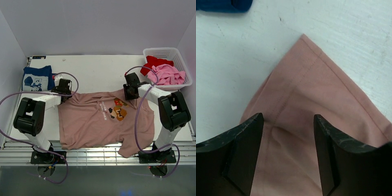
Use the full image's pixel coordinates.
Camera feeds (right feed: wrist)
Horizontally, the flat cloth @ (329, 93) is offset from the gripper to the right.
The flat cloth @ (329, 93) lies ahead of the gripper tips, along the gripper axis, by twenty-six millimetres.
